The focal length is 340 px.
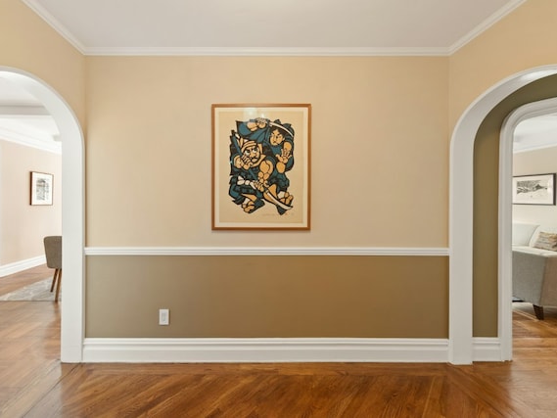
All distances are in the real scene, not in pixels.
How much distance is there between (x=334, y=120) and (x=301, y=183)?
0.59 meters

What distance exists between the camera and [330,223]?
2.84 m

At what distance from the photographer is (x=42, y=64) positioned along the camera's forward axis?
234 cm

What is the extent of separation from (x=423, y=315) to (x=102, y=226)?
9.08 ft

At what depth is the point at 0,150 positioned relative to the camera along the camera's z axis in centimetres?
574

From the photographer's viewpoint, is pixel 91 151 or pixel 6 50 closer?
pixel 6 50

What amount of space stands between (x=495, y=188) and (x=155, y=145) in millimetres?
2857

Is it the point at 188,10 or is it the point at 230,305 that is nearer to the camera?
the point at 188,10

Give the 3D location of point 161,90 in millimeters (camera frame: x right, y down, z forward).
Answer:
(-964, -973, 2811)

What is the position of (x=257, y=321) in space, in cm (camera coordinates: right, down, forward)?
(-17, 94, 284)

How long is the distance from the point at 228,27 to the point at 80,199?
1772 mm

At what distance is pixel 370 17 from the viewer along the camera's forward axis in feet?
7.60

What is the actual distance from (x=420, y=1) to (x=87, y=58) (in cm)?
255

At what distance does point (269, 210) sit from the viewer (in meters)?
2.83

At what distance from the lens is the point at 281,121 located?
2801 mm

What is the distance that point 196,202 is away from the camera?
283 cm

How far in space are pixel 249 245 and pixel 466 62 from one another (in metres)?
2.24

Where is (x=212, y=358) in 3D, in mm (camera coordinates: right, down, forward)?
(-538, 1231, 2806)

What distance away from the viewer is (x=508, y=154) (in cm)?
280

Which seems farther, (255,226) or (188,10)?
(255,226)

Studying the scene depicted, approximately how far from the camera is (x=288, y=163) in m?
2.82
